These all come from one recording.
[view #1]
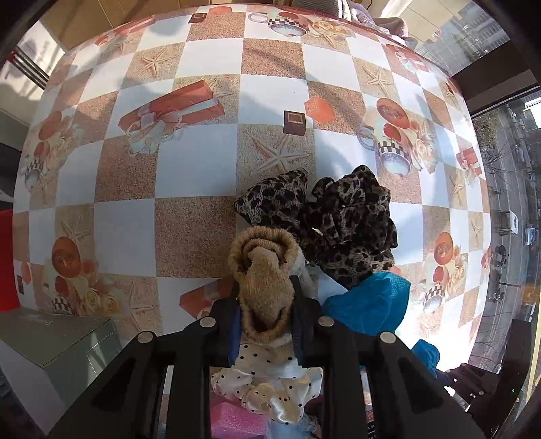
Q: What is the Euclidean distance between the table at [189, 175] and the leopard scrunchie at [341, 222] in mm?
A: 117 millimetres.
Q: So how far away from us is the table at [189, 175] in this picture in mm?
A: 151 millimetres.
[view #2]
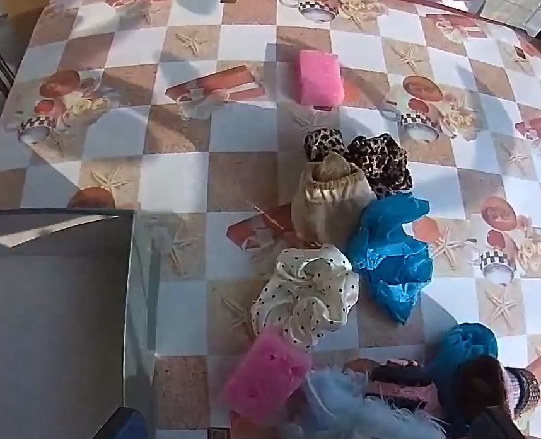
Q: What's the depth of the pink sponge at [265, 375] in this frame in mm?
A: 272 millimetres.
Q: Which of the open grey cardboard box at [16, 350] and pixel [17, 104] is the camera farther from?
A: Pixel [17, 104].
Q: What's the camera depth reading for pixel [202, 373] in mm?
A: 300 millimetres.
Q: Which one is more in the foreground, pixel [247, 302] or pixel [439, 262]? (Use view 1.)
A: Pixel [247, 302].
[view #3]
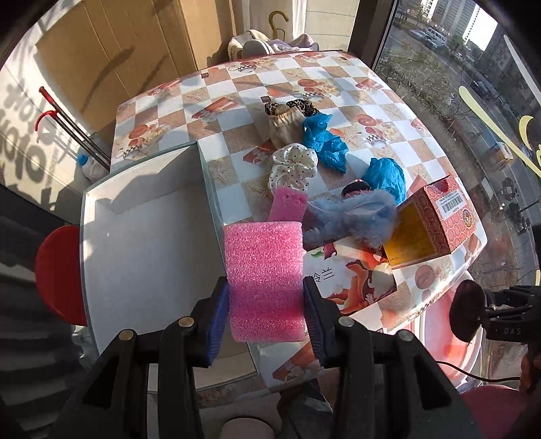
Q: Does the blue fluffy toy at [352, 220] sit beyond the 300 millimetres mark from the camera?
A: No.
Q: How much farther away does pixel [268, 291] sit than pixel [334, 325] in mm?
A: 33 millimetres.
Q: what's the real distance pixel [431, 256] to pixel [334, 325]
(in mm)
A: 189 millimetres.
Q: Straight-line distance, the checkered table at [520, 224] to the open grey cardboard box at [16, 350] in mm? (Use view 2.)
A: 542 millimetres.
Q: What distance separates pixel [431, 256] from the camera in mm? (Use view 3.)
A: 179 millimetres.
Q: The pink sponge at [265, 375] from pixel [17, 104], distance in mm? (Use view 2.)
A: 411 millimetres.
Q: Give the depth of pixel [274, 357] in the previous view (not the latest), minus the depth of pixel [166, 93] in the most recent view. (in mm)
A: -137 millimetres.
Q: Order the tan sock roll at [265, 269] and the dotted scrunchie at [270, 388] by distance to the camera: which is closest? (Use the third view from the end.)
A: The tan sock roll.
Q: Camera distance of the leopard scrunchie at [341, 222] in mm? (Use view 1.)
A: 129 millimetres.
